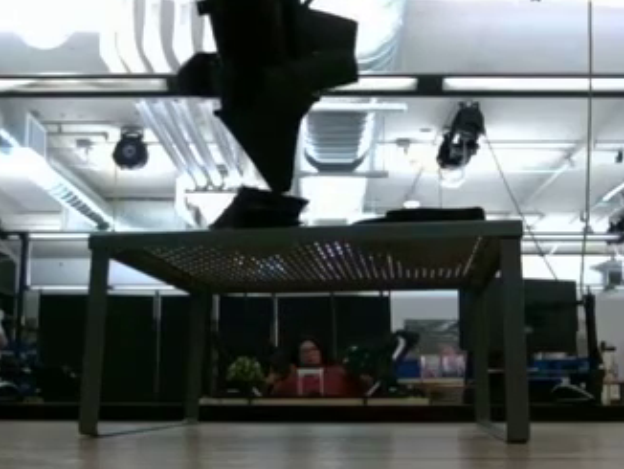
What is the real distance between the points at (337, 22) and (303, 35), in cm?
3.7
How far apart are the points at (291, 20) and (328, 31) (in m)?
0.04
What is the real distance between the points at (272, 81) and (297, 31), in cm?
7.4
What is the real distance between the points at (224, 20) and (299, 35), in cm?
5.5
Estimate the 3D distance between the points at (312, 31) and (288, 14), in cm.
2.3
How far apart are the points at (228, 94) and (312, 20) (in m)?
0.08
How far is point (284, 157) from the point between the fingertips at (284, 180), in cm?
2.4
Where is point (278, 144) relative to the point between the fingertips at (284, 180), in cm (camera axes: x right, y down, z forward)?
-0.3, -2.1, -2.9
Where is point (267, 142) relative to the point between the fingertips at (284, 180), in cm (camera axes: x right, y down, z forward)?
-1.1, -2.1, -3.7
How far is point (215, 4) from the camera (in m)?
0.43
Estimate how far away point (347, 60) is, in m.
0.41
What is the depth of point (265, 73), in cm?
41.0
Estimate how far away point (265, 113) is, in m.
0.46
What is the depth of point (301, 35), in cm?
45.6
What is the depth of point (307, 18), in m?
0.46
